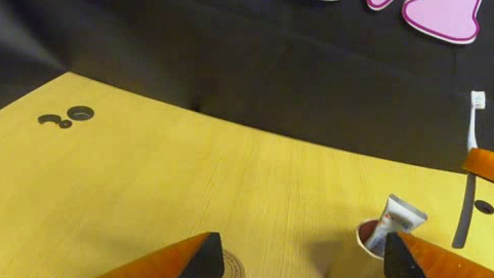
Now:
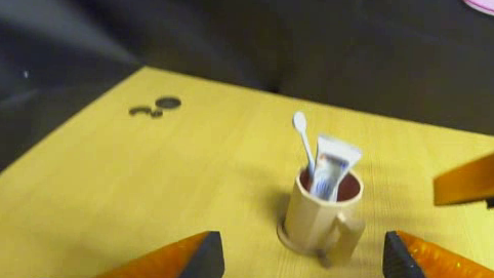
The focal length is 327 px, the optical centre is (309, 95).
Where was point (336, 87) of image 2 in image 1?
[257, 108]
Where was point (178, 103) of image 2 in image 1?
[90, 113]
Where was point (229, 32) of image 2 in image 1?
[147, 40]
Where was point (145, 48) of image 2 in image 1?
[66, 52]
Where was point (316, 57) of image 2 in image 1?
[236, 74]
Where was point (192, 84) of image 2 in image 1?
[113, 94]
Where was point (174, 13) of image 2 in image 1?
[95, 17]
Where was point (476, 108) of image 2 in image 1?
[411, 139]
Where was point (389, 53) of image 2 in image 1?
[317, 74]
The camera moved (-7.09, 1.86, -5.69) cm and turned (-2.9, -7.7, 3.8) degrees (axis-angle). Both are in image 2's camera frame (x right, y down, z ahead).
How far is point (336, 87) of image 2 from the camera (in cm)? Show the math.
In image 1: (257, 108)
Lens distortion: small
Without the rotation = (257, 108) rotated by (2.9, 7.7, -3.8) degrees = (302, 93)
Parallax in x = 302 - 336 = -34 px
Pixels from centre = 302 - 309 = -7 px
Depth = (focal length * move right - pixels from centre * move ahead) / parallax = (327 * (-7.09) - (-7) * (-5.69)) / (-34) = (-2318.43 - 39.83) / (-34) = -2358.26 / (-34) = 69.4 cm
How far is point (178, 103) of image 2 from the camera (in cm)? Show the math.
In image 1: (90, 113)
Lens distortion: too large to triangulate
Estimated depth ~ 62.7 cm
